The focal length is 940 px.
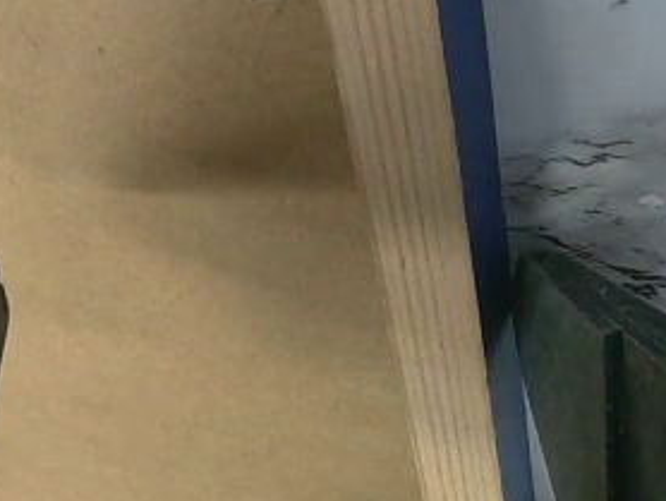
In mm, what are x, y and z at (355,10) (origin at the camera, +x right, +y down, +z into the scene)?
(3, -29, 113)

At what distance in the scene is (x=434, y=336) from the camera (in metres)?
0.143

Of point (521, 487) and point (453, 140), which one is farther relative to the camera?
point (521, 487)

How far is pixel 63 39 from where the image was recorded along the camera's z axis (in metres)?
0.152

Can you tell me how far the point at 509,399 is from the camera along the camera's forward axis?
157 millimetres

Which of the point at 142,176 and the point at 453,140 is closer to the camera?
the point at 453,140

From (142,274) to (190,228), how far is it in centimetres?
2.0

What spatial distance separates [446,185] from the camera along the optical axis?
0.125 metres

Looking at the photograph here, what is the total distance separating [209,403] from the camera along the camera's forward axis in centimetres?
20.0

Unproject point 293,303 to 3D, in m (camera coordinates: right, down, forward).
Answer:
(-0.007, 0.009, 0.171)

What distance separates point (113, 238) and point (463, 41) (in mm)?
87

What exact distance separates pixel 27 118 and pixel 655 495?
12.2cm

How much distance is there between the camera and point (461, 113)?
12.0 cm

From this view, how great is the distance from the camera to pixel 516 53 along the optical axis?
5.13 inches

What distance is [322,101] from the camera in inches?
5.50

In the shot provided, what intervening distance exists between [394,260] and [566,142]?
0.099ft

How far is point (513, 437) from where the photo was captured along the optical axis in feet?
0.532

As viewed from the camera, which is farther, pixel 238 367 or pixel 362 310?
pixel 238 367

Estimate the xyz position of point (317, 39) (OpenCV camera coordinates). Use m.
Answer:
(-0.002, -0.030, 0.133)

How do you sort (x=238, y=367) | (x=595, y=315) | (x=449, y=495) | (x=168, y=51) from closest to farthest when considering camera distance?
(x=595, y=315)
(x=168, y=51)
(x=449, y=495)
(x=238, y=367)

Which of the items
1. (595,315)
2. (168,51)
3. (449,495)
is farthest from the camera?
(449,495)

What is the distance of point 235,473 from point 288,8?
117mm
